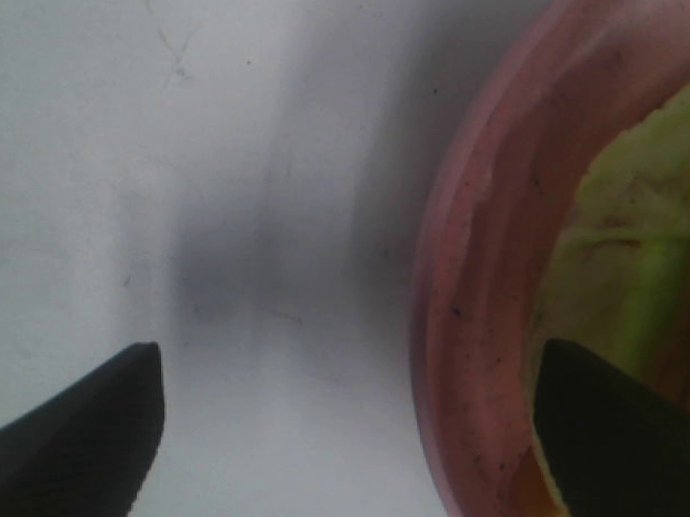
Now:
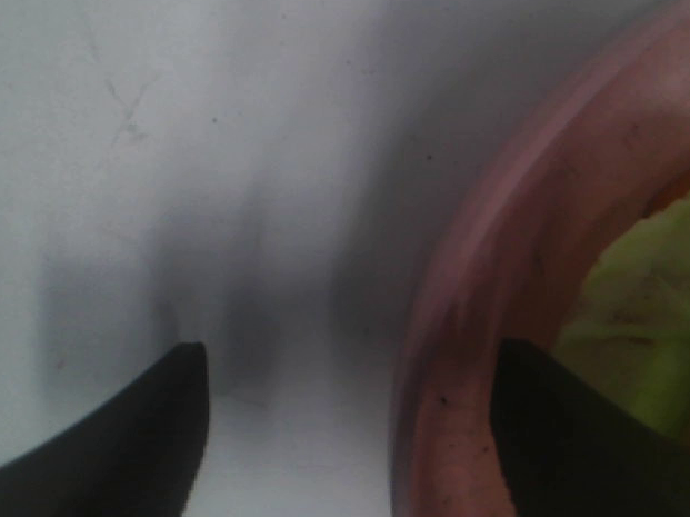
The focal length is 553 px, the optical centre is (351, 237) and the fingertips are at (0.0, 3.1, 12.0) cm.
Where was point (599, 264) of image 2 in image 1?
[588, 173]
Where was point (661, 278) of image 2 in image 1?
[644, 183]
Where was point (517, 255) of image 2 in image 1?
[517, 171]
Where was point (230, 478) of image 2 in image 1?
[272, 389]
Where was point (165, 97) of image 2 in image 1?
[206, 43]
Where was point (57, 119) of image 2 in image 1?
[119, 65]
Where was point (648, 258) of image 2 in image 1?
[631, 165]
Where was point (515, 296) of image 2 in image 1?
[517, 209]
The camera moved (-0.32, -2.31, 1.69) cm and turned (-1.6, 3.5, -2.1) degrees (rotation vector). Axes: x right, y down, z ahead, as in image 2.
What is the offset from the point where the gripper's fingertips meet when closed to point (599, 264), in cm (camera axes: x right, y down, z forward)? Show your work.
Match in image 1: (588, 173)
Lens distortion: small
Without the rotation = (588, 173) rotated by (1.6, -3.5, 2.1) degrees = (552, 167)
Disparity in y = 167 - 264 = -97 px
Pixels from centre = 167 - 237 = -70 px
Depth = (focal length * move down - pixels from centre * move ahead) / disparity = (553 * (-2.31) - (-70) * 1.69) / (-97) = (-1277.43 - (-118.3)) / (-97) = -1159.13 / (-97) = 11.9 cm
Right of the camera = (x - centre x) * depth / focal length = (599 - 351) * 11.9 / 553 = 5.3 cm
Down from the camera = (y - centre y) * depth / focal length = (264 - 237) * 11.9 / 553 = 0.6 cm
From the fingertips = (right, down, depth) - fingertips = (5.3, 0.6, 11.9) - (0.0, 3.1, 12.0) = (5.3, -2.5, -0.1) cm
Between the fingers? no
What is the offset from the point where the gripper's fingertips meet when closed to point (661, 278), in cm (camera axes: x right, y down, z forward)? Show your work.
Match in image 1: (644, 183)
Lens distortion: small
Without the rotation = (644, 183) rotated by (1.6, -3.5, 2.1) degrees = (605, 179)
Disparity in y = 179 - 278 = -99 px
Pixels from centre = 179 - 237 = -58 px
Depth = (focal length * move down - pixels from centre * move ahead) / disparity = (553 * (-2.31) - (-58) * 1.69) / (-99) = (-1277.43 - (-98.02)) / (-99) = -1179.41 / (-99) = 11.9 cm
Right of the camera = (x - centre x) * depth / focal length = (661 - 351) * 11.9 / 553 = 6.7 cm
Down from the camera = (y - centre y) * depth / focal length = (278 - 237) * 11.9 / 553 = 0.9 cm
From the fingertips = (right, down, depth) - fingertips = (6.7, 0.9, 11.9) - (0.0, 3.1, 12.0) = (6.7, -2.2, -0.1) cm
Between the fingers? no
